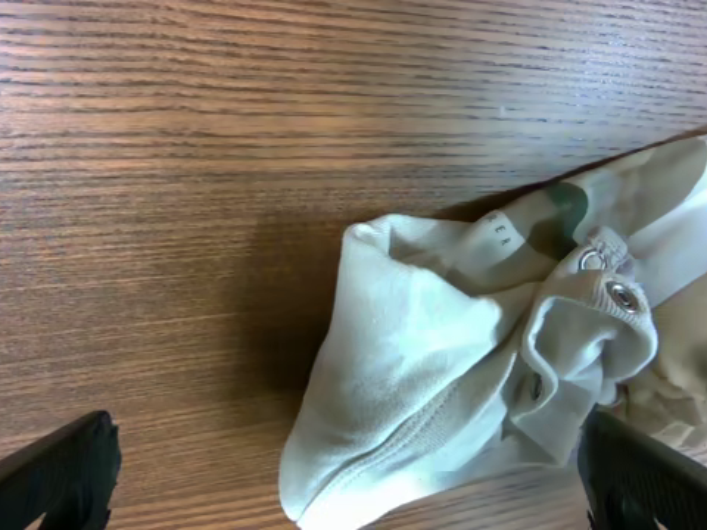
sensor-to-metal snap at <623, 299> distance: 15.0 centimeters
the metal snap at <623, 299> left/right of gripper: right
